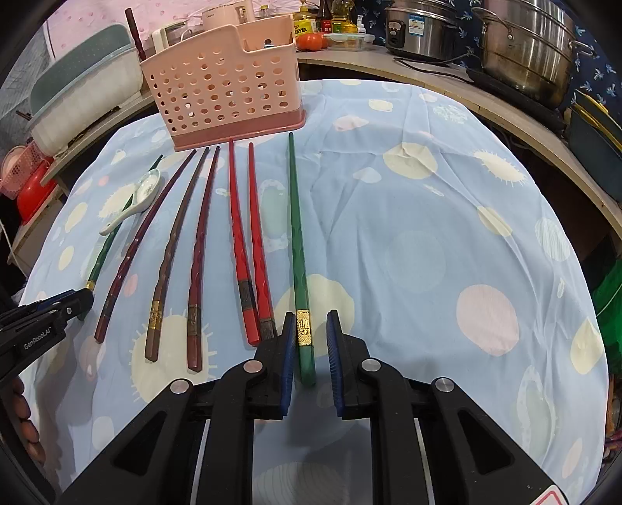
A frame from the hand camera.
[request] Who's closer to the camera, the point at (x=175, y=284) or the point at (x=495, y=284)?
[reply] The point at (x=495, y=284)
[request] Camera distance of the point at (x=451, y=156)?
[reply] Approximately 194 mm
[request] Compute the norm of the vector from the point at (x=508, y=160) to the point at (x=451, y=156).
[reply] Approximately 89 mm
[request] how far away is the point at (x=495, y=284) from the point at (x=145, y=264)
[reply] Approximately 255 mm
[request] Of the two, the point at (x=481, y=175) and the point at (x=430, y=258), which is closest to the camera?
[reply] The point at (x=430, y=258)
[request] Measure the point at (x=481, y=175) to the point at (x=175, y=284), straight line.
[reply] Approximately 273 mm
